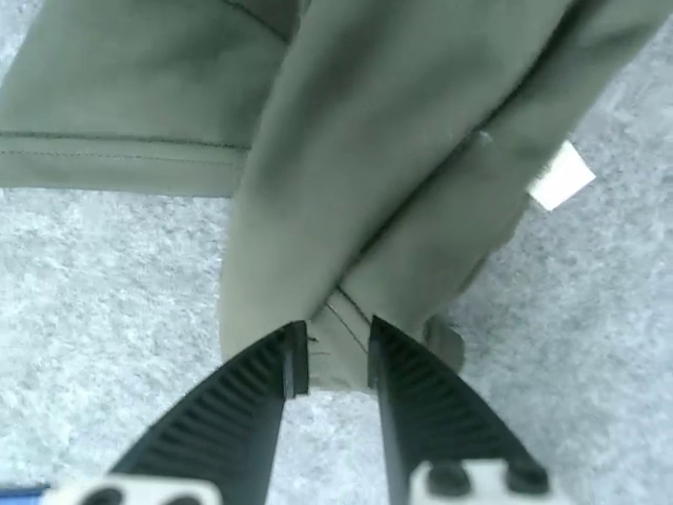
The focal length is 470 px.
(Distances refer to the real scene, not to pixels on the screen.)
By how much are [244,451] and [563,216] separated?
14.2 cm

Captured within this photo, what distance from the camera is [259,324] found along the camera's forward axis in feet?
0.61

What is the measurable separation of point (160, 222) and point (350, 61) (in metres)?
0.09

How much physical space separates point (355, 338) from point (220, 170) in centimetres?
8.1

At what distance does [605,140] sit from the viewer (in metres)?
0.17

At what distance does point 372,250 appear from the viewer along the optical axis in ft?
0.57

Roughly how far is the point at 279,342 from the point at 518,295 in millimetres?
107

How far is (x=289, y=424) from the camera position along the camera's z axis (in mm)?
210

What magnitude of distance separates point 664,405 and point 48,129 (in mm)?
266

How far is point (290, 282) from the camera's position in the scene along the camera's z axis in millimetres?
177

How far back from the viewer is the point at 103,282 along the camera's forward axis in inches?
7.40

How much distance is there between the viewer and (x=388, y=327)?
5.13 inches

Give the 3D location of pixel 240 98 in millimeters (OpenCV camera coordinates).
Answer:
(-33, -54, 163)

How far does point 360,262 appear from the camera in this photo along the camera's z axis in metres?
0.17

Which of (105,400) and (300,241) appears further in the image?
(105,400)

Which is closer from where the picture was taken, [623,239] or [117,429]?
[623,239]

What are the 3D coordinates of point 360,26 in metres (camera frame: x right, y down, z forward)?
(0.008, -0.069, 0.144)

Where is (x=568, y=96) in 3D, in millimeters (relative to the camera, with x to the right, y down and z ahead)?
(72, -49, 148)

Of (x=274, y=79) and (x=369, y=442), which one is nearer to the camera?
(x=274, y=79)

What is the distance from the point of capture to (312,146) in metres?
0.16

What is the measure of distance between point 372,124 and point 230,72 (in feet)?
0.17
